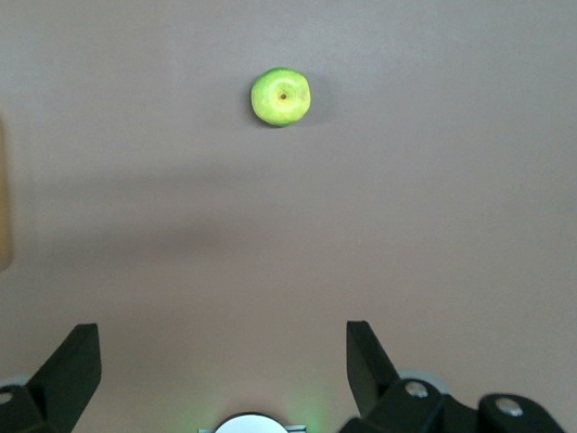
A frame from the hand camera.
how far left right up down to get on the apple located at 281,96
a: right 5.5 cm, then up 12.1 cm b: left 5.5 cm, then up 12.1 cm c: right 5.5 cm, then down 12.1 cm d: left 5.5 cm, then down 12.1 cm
a

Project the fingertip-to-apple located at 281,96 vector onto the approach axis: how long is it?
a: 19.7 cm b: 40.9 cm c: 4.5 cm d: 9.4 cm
b

